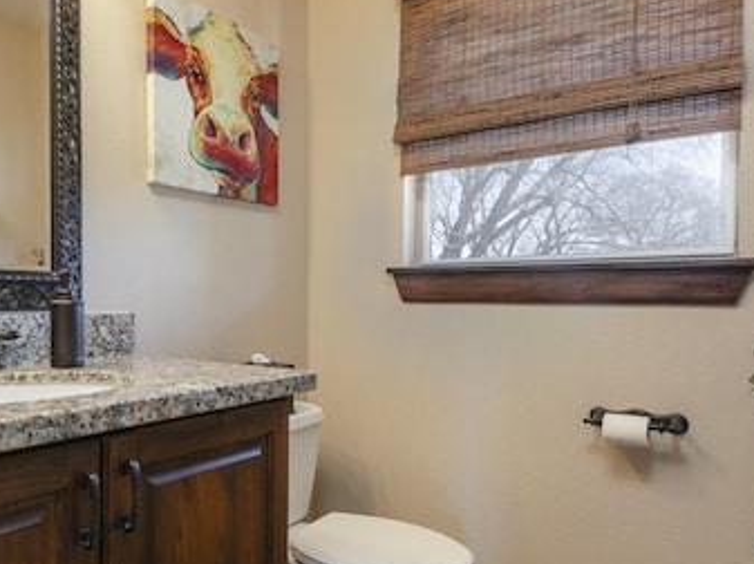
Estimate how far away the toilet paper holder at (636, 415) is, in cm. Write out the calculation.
Opposite edges: (584, 417), (689, 424)
Actual size ≈ 27.2 cm
Size in pixels = √((689 - 584)² + (424 - 417)²) = 105 px
Focal length ≈ 600 px
Depth = focal length × actual size / size in pixels = 600 × 27.2 / 105 = 155.4 cm
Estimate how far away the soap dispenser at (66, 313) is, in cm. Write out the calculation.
Opposite edges: (66, 269), (66, 369)
Actual size ≈ 22.1 cm
Size in pixels = 369 - 269 = 100 px
Depth = focal length × actual size / size in pixels = 600 × 22.1 / 100 = 132.6 cm
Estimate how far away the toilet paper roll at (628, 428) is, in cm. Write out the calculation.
Opposite edges: (600, 427), (649, 433)
Actual size ≈ 12.8 cm
Size in pixels = √((649 - 600)² + (433 - 427)²) = 49 px
Depth = focal length × actual size / size in pixels = 600 × 12.8 / 49 = 156.7 cm
